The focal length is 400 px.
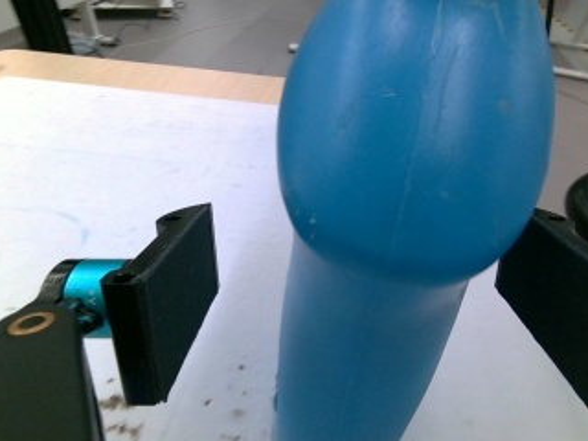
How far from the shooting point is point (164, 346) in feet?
0.26

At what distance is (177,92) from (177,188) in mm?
203

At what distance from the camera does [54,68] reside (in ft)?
1.64

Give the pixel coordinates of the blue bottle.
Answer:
[410, 184]

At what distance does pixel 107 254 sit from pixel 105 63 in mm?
370

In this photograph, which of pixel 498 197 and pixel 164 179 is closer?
pixel 498 197

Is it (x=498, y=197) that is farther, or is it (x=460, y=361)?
(x=460, y=361)

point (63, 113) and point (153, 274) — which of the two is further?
point (63, 113)

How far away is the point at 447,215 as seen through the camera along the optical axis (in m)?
0.06

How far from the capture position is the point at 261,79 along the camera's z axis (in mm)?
502

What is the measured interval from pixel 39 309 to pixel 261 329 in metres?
0.15

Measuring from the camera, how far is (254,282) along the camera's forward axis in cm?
23.9

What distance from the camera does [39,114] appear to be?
381mm

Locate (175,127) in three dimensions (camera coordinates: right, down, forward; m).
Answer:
(-0.107, -0.085, 0.372)

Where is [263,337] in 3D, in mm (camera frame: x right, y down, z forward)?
(-15, 61, 210)

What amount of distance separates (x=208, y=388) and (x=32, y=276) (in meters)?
0.13

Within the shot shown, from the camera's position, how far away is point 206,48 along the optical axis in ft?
7.72

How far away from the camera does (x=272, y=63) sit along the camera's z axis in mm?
2244
